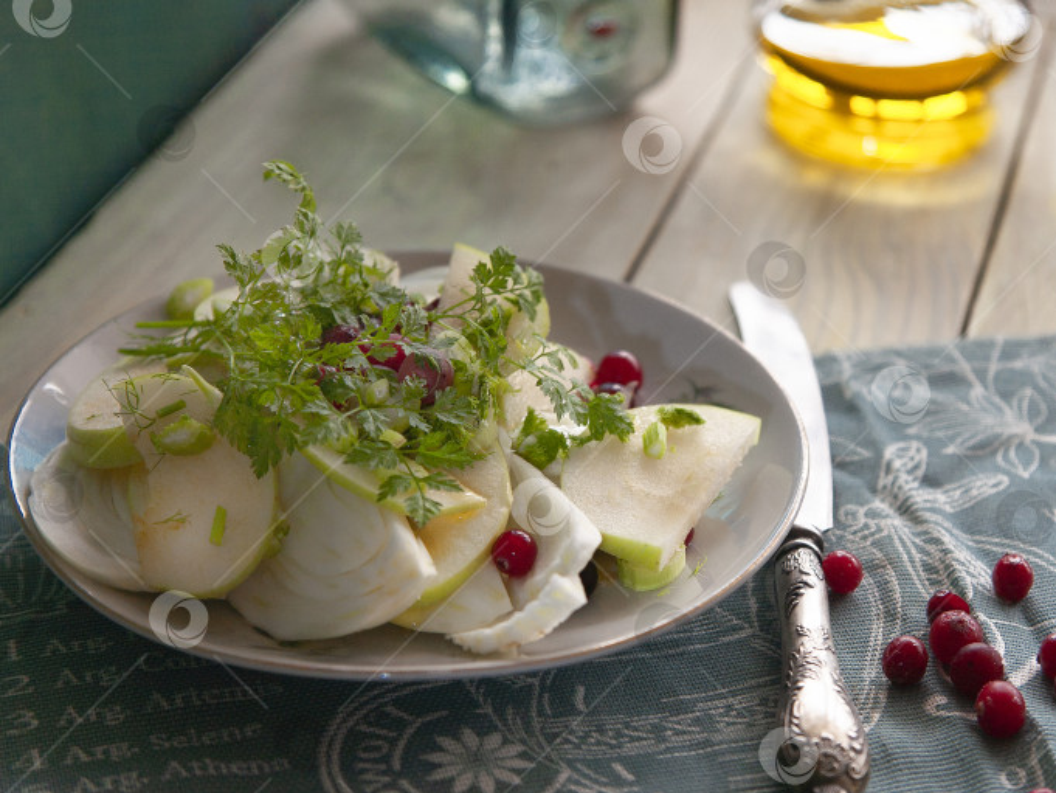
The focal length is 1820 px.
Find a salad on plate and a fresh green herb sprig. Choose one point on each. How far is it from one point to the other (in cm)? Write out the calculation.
Salad on plate: at (379, 447), depth ≈ 47.6 cm
Fresh green herb sprig: at (346, 376), depth ≈ 49.2 cm
Gap across the image ≈ 2.2 cm
Depth gap = 49.2 - 47.6 = 1.6 cm
Distance = √(gap across the image² + depth gap²) = √(2.2² + 1.6²) = 2.7 cm
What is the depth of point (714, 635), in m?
0.523
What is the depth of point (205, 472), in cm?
48.7
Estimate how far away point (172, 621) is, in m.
0.473
